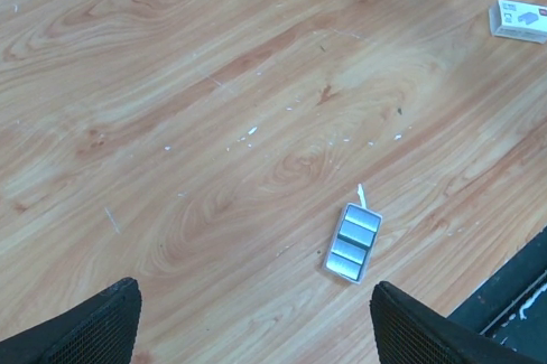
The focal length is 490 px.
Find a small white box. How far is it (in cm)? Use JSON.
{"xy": [519, 19], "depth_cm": 44.9}
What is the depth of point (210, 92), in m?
0.400
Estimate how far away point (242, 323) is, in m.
0.352
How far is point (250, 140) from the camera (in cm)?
39.3
